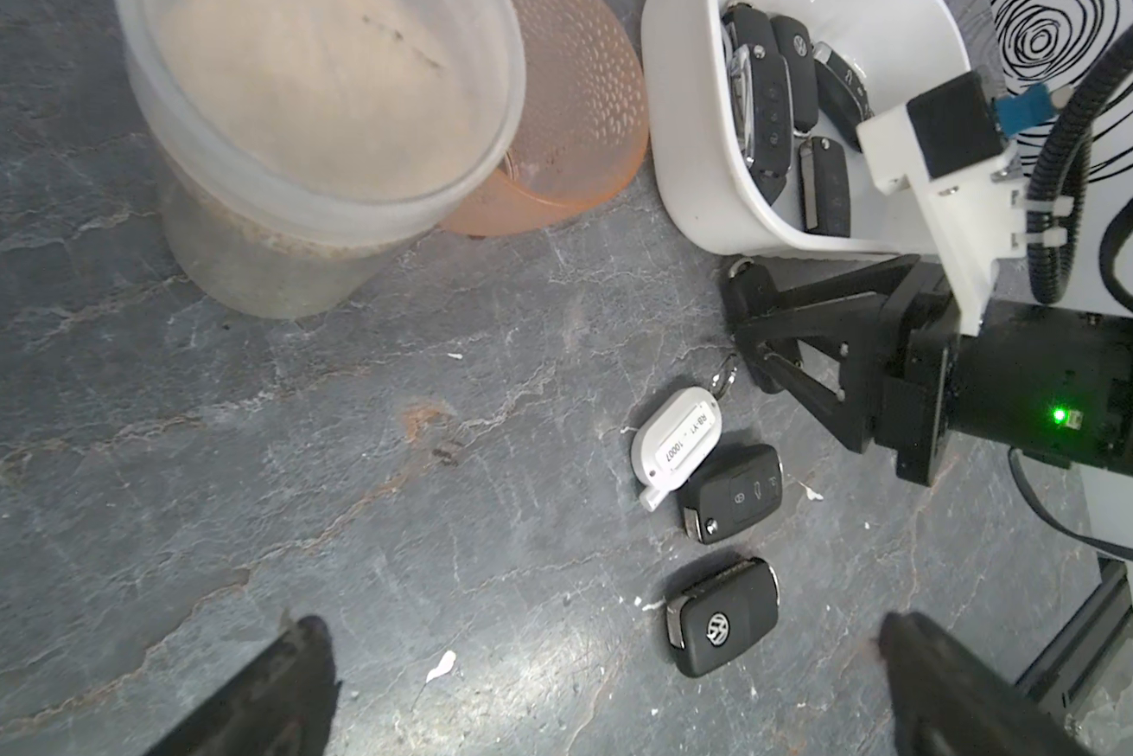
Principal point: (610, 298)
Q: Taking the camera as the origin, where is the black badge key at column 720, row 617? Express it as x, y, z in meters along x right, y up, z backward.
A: [0.052, -0.130, -0.264]
